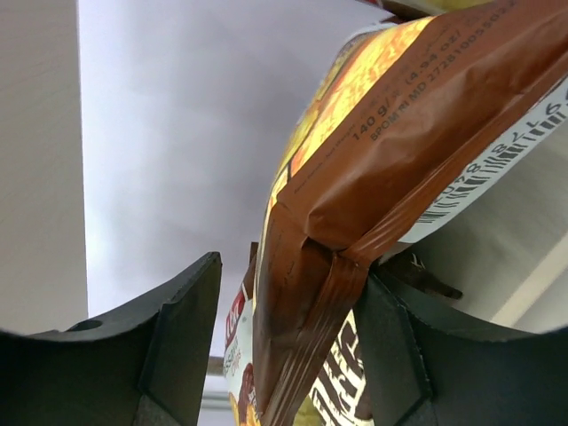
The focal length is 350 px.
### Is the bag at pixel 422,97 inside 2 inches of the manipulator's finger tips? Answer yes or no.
No

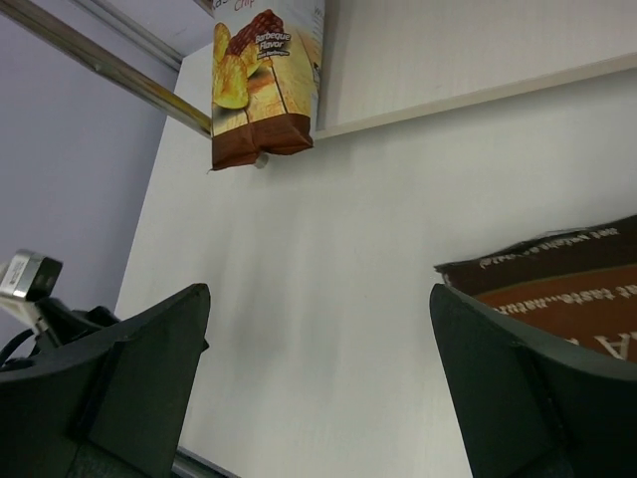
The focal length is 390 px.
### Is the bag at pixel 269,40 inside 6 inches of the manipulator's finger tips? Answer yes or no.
No

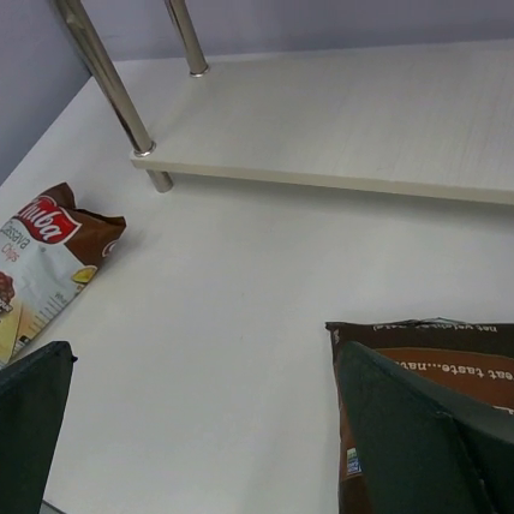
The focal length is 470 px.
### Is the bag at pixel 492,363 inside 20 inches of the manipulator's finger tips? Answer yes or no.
Yes

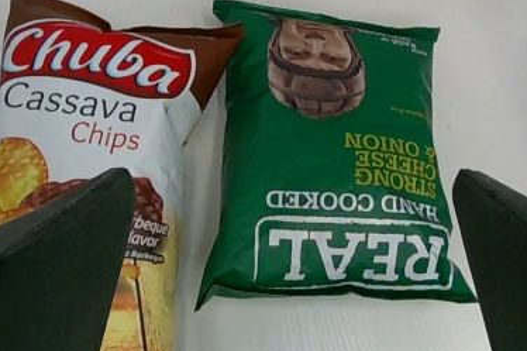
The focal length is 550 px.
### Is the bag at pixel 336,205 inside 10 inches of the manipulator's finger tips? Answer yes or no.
Yes

